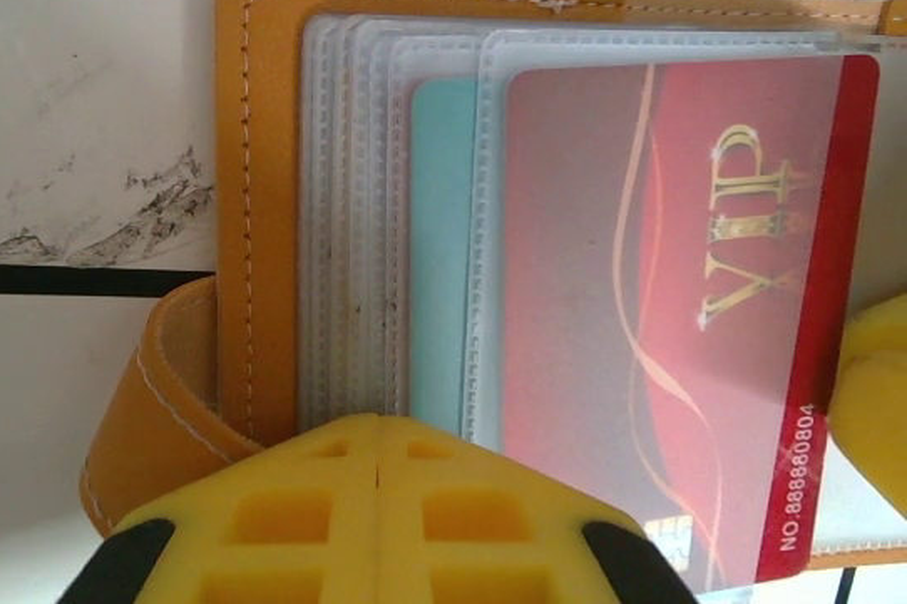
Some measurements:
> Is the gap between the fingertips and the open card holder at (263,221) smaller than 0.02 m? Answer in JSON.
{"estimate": false}
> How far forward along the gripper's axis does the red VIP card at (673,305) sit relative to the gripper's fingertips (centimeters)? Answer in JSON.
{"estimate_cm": 0.8}
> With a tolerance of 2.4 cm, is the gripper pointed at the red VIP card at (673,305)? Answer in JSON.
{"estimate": false}
